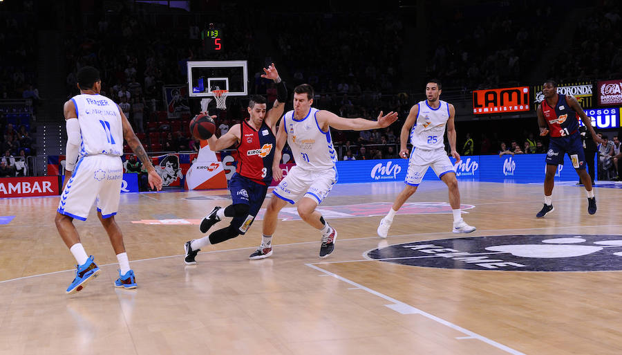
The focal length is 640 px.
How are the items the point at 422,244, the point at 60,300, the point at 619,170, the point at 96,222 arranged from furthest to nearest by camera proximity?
the point at 619,170, the point at 96,222, the point at 422,244, the point at 60,300

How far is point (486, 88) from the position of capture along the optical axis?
85.1ft

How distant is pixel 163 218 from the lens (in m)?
12.4

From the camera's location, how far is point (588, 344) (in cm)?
363

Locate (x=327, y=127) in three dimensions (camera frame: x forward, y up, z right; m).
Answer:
(7.19, 0.56, 0.19)

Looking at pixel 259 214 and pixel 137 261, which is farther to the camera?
pixel 259 214

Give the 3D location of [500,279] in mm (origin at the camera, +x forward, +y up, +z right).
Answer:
(5629, -896, 1668)

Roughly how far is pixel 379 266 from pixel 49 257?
4.17 metres

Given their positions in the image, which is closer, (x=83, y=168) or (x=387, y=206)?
(x=83, y=168)

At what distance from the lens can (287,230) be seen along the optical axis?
9.88 meters

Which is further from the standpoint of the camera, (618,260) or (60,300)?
(618,260)

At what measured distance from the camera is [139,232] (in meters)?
10.1

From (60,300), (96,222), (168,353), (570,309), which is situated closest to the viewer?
(168,353)

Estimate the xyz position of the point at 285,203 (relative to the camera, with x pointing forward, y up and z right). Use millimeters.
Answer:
(7242, -290, -294)

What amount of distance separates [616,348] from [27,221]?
11.5 meters

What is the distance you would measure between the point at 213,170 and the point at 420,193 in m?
7.55

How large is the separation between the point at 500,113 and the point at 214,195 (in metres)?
12.2

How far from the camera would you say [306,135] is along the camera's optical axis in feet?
23.4

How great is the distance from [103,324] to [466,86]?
86.7 feet

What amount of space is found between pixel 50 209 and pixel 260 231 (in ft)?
25.8

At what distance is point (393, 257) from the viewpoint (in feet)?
23.1

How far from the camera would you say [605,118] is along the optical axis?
70.4 feet

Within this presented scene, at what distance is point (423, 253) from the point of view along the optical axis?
723 centimetres
